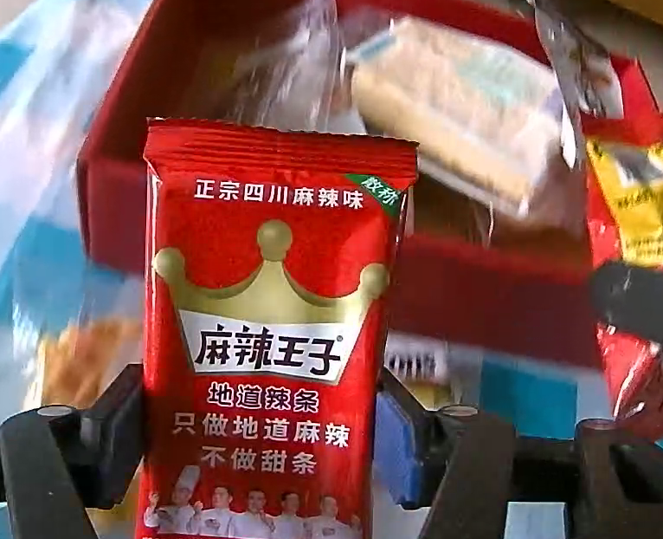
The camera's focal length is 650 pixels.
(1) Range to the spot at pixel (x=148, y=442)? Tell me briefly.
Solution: The depth is 0.13 m.
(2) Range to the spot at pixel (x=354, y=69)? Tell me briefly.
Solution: The depth is 0.30 m.
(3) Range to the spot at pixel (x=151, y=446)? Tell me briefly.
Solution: The depth is 0.13 m.
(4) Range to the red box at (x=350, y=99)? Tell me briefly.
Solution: The depth is 0.31 m.
